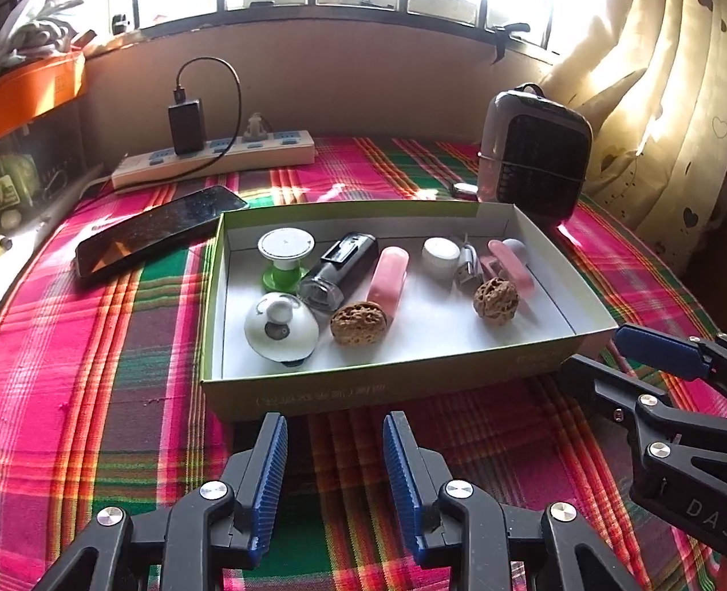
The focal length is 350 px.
Compared to the dark phone at x=158, y=227, how much farther from the lens is the power strip at x=269, y=153? Round it. 12 centimeters
Where along the depth axis is the shallow green box at x=391, y=387, counting from the camera? Round it. 16 centimeters
distance from camera to the point at x=300, y=322? Round it. 18 centimeters
Give me the range from the camera to the point at x=271, y=59. Round it. 44 centimeters
What distance is the point at x=76, y=484 from the camera at? Round it. 11 centimeters
i need the depth for the point at x=483, y=86
Round it. 51 centimeters
i need the depth for the point at x=481, y=563
Round it. 5 centimeters
